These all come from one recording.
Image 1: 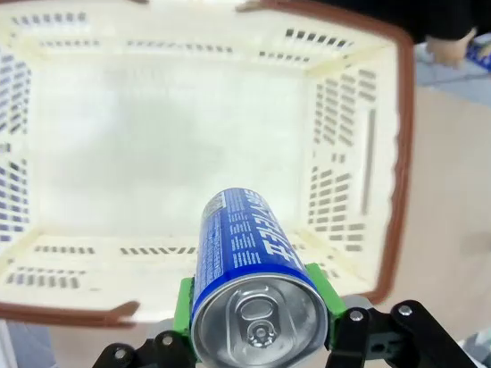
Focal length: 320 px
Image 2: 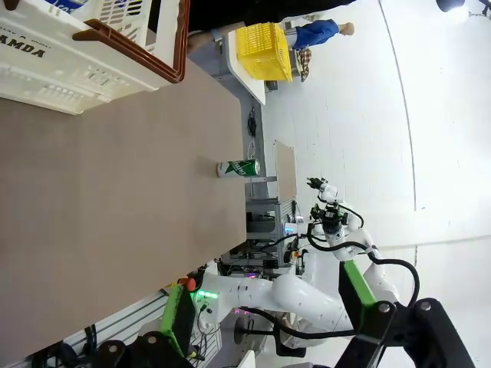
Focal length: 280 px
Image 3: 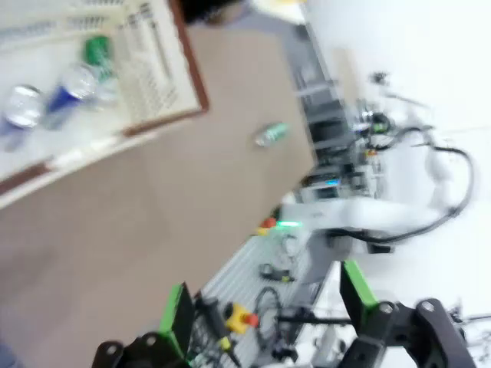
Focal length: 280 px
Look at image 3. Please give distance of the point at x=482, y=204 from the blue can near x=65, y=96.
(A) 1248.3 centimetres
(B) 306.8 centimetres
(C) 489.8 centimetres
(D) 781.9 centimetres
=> C
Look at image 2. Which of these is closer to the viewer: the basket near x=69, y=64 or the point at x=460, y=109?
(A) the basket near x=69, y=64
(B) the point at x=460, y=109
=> A
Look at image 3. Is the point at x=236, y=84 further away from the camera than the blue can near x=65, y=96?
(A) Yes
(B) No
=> A
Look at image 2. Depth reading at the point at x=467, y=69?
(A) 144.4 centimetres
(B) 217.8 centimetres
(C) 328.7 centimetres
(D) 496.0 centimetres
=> C
